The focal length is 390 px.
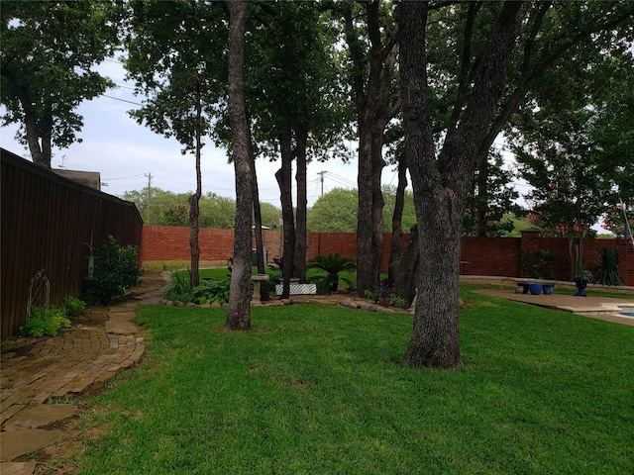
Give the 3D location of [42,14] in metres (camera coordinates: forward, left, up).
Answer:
(12.47, 8.69, 7.06)

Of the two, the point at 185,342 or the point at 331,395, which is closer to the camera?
the point at 331,395

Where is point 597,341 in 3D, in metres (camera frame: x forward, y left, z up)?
(5.66, -4.03, -1.50)

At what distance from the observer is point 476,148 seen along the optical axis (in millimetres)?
4203

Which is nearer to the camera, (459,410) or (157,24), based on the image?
(459,410)

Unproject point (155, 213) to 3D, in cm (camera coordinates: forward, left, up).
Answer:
(5859, 2405, 360)

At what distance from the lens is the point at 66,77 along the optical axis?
13781mm

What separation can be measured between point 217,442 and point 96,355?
96.4 inches

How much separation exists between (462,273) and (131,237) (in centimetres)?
1299

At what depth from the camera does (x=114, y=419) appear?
8.73 feet

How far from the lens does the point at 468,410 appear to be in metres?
2.98

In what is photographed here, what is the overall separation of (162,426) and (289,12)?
7.34m

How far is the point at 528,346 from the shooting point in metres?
5.17

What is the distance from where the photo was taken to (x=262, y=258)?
9031 millimetres

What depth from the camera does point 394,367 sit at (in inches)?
157

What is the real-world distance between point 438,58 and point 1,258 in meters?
10.4

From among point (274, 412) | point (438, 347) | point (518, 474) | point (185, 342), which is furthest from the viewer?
point (185, 342)

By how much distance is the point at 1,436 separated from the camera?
2.35 m

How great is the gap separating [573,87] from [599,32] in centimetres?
144

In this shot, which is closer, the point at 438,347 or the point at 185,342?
the point at 438,347

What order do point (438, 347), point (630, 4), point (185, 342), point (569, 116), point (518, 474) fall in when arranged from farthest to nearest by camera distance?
point (569, 116) → point (630, 4) → point (185, 342) → point (438, 347) → point (518, 474)

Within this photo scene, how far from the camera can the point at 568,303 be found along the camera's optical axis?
985 centimetres

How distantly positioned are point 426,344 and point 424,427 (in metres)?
1.39
